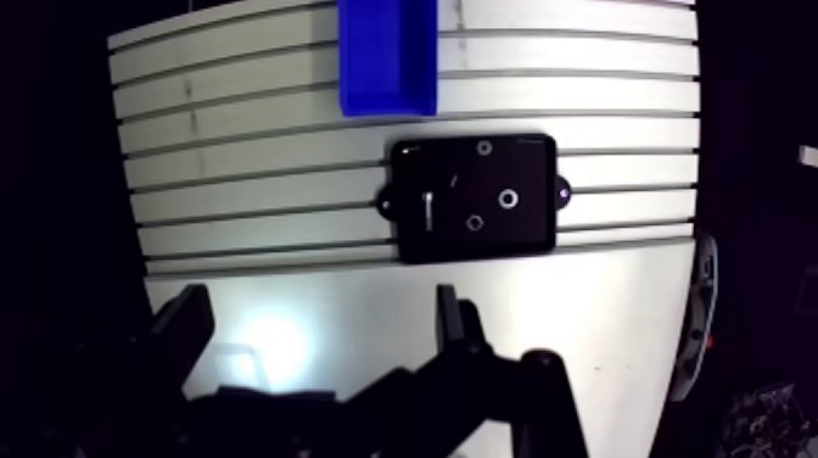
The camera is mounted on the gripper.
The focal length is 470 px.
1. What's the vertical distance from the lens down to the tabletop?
56.0 centimeters
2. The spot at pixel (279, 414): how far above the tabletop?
48.0 centimeters
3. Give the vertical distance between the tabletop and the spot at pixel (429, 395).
47.4 centimeters
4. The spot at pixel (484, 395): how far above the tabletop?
45.7 centimeters
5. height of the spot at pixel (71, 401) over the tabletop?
48.1 centimeters
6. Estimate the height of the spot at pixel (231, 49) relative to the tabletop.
0.0 centimeters
